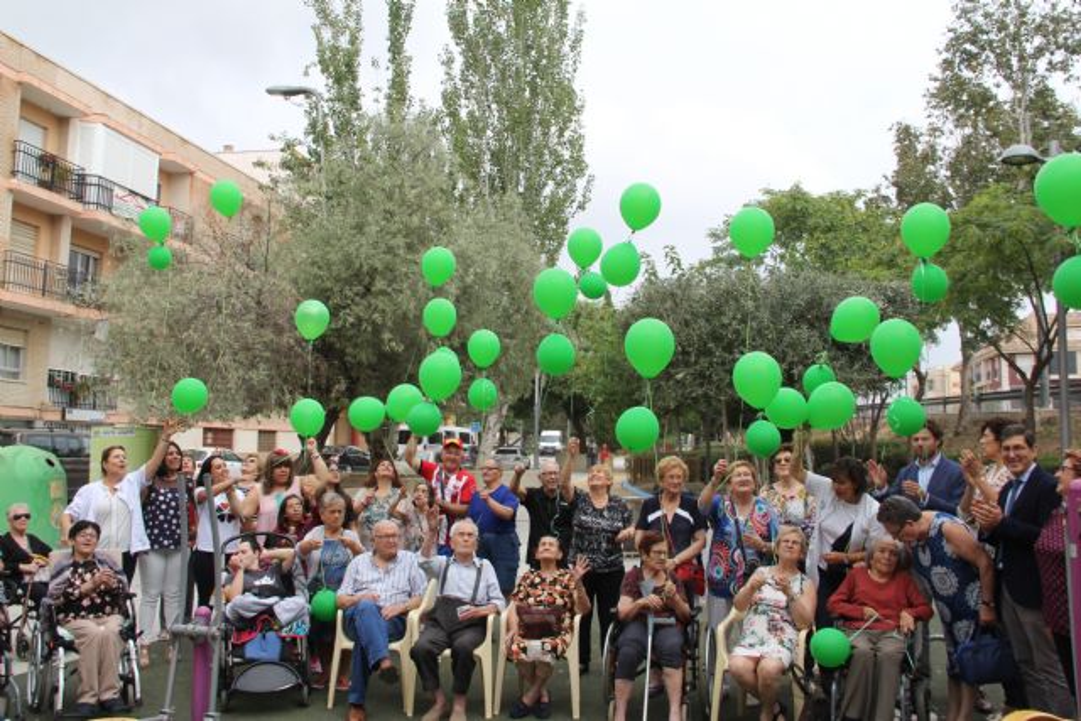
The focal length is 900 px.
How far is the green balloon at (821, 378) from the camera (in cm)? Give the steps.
Opposite edges: (802, 385), (832, 367)
Real size ≈ 26.7 cm
Apparent size = √((832 - 802)² + (385 - 367)²) = 35 px
Distance from the camera = focal length · real size / apparent size = 900 · 26.7 / 35 = 686.6 cm
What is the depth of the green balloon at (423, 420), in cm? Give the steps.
Opposite edges: (406, 418), (442, 418)
Real size ≈ 28.8 cm
Apparent size = 442 - 406 = 36 px
Distance from the camera = focal length · real size / apparent size = 900 · 28.8 / 36 = 720.0 cm
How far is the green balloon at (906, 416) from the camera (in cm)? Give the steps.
Opposite edges: (885, 416), (927, 416)
Real size ≈ 27.1 cm
Apparent size = 927 - 885 = 42 px
Distance from the camera = focal length · real size / apparent size = 900 · 27.1 / 42 = 580.7 cm
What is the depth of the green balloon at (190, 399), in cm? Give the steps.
Opposite edges: (189, 377), (189, 416)
Real size ≈ 28.9 cm
Apparent size = 416 - 377 = 39 px
Distance from the camera = focal length · real size / apparent size = 900 · 28.9 / 39 = 666.9 cm
